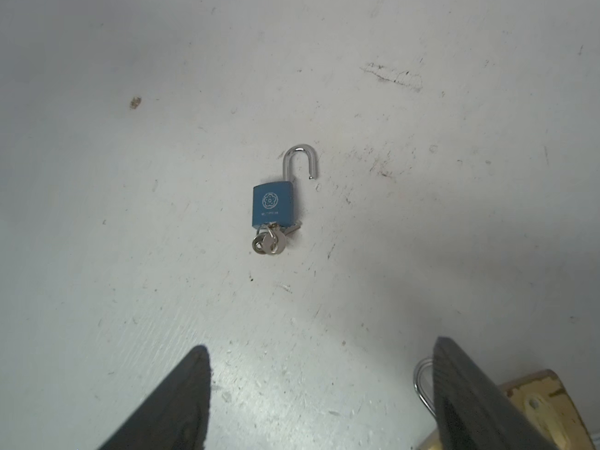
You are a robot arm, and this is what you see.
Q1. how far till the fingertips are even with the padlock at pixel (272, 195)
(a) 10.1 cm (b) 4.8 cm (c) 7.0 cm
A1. a

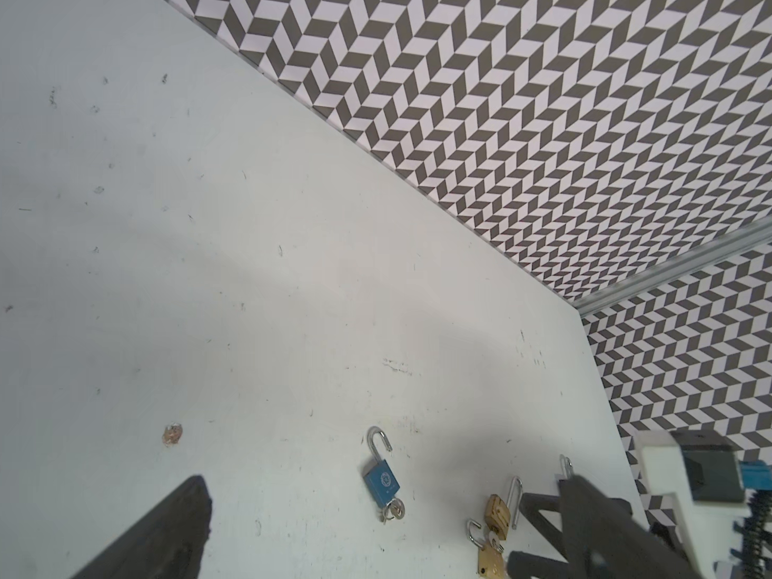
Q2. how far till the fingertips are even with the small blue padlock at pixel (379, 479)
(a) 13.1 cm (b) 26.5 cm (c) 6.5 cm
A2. a

